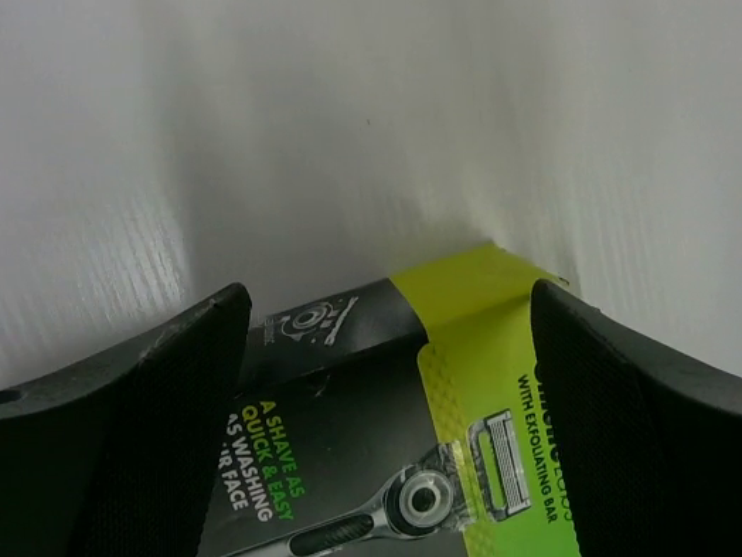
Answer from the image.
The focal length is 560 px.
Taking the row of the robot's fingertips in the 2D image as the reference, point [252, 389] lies below it.
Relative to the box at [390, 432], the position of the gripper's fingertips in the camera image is higher.
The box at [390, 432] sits 3.7 cm from the gripper's fingertips.
